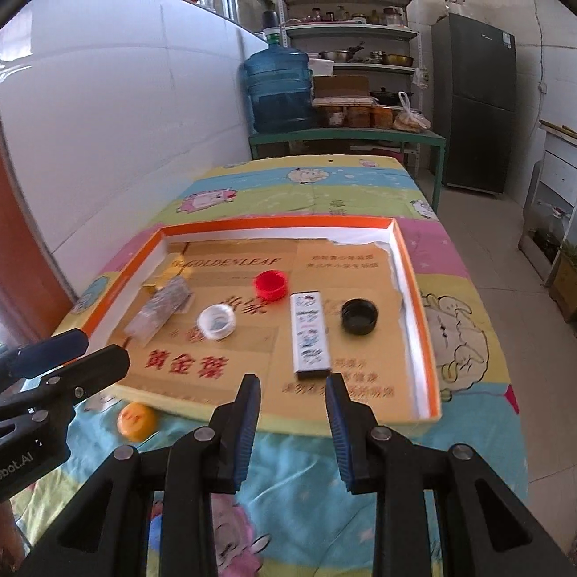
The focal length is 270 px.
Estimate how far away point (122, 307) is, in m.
0.262
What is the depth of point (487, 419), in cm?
14.8
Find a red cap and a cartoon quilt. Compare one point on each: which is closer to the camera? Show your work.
Red cap: at (271, 284), depth ≈ 25.7 cm
Cartoon quilt: at (294, 523), depth ≈ 12.3 cm
Comparison: 12.3 < 25.7
Closer: cartoon quilt
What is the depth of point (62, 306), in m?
0.281
